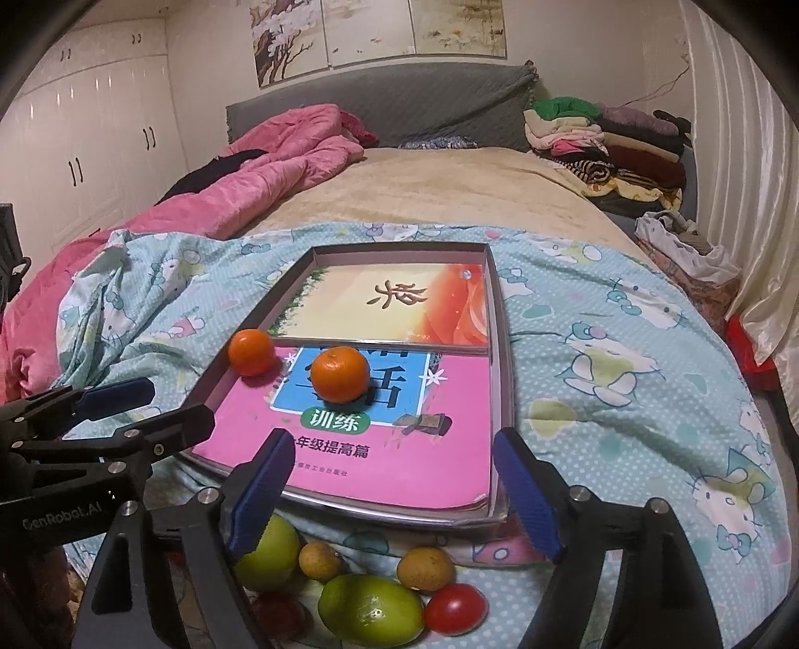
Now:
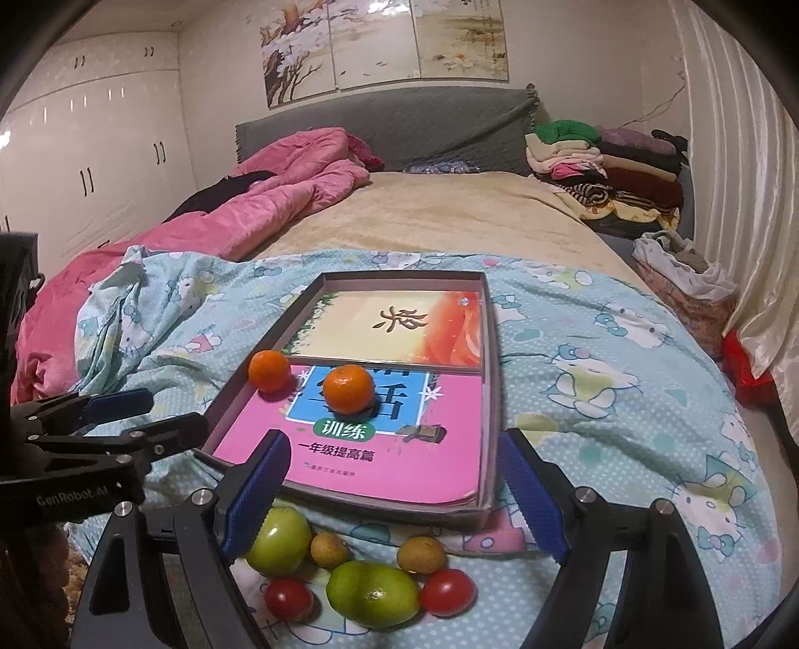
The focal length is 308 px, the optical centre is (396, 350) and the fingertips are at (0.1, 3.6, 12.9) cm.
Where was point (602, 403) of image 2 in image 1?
[623, 389]
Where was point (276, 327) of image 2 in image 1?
[261, 305]
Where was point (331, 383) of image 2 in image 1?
[321, 366]
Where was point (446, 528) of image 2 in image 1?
[453, 537]
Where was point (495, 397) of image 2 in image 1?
[506, 381]
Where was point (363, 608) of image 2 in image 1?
[359, 629]
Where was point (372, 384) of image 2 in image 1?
[366, 367]
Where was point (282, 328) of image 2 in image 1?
[268, 306]
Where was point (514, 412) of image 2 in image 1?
[527, 399]
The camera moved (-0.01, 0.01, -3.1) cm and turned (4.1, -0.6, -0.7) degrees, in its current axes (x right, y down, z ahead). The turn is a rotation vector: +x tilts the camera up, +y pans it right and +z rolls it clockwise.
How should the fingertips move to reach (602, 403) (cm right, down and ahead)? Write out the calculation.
Same point in image 1: (623, 389)
Lens distortion: too large to triangulate
Estimated depth ≈ 20.9 cm
Right of the camera ≈ 17.0 cm
Down from the camera ≈ 4.4 cm
From the fingertips = (right, down, depth) − fingertips = (17.0, 4.4, 20.9) − (0.1, 3.6, 12.9) = (16.9, 0.8, 8.0) cm
Is that point where the fingertips would close? no
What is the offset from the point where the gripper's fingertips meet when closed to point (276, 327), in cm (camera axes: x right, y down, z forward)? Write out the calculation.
Same point in image 1: (261, 305)
Lens distortion: too large to triangulate
Estimated depth ≈ 32.1 cm
Right of the camera ≈ -13.3 cm
Down from the camera ≈ -2.5 cm
From the fingertips = (right, down, depth) − fingertips = (-13.3, -2.5, 32.1) − (0.1, 3.6, 12.9) = (-13.4, -6.1, 19.2) cm
Is that point where the fingertips would close? no
